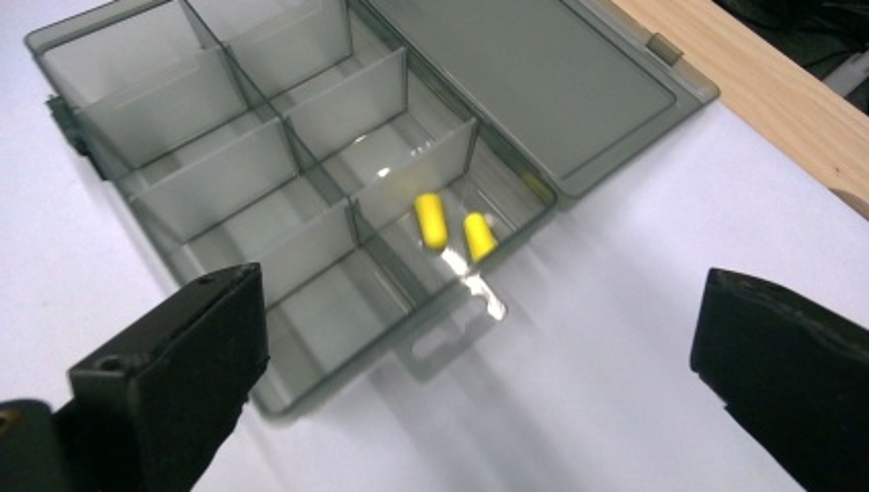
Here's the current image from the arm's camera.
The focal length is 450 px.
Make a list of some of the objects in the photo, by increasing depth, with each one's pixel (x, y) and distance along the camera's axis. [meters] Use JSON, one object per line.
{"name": "yellow earplug", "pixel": [480, 238], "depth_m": 0.197}
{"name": "yellow earplug", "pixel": [429, 210], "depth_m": 0.198}
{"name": "gray plastic compartment box", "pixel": [376, 158], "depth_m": 0.223}

